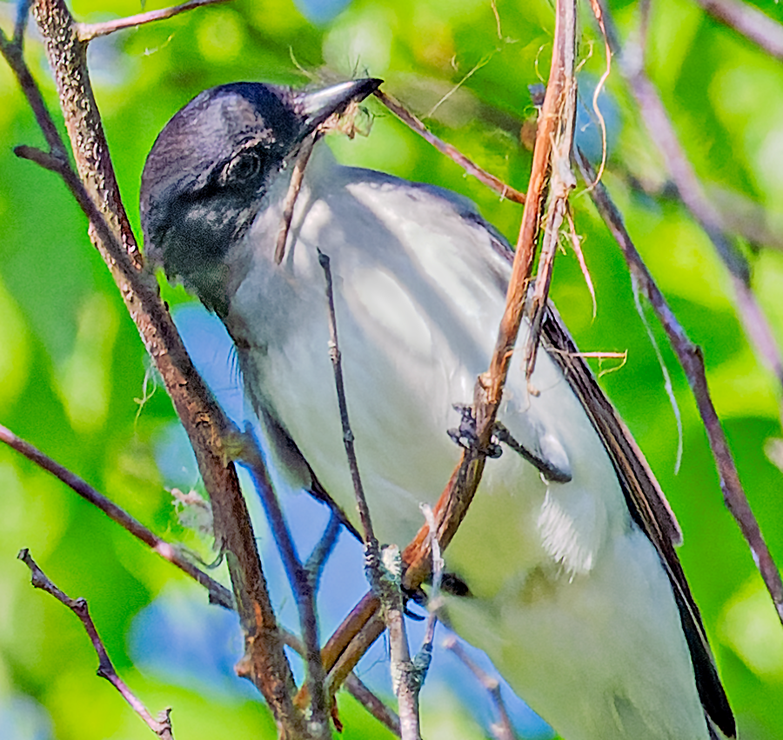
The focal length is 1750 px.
the thin twig at (344, 411) end-to-end length	4.8 cm
